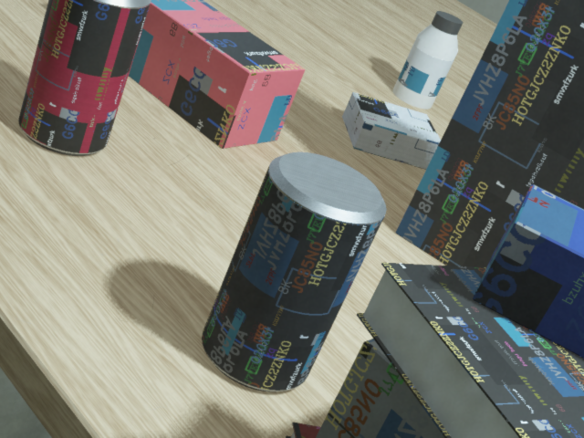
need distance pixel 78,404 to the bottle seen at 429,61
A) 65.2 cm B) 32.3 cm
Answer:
A) 65.2 cm
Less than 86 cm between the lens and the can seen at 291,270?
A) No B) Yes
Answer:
B) Yes
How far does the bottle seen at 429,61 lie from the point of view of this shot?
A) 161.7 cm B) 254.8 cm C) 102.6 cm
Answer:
C) 102.6 cm
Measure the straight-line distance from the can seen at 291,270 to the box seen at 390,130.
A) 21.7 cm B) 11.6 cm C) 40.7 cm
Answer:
C) 40.7 cm
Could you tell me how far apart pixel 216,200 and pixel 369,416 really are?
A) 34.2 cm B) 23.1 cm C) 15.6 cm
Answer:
A) 34.2 cm
